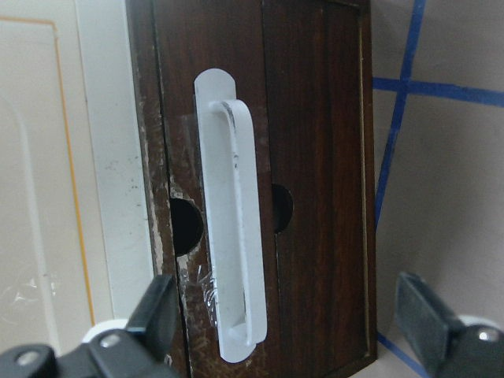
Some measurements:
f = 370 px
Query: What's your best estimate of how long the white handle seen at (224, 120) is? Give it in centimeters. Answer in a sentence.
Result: Tip to tip, the white handle seen at (224, 120) measures about 20.3 cm.
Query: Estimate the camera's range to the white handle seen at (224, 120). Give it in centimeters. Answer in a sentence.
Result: The depth of the white handle seen at (224, 120) is 23.8 cm.
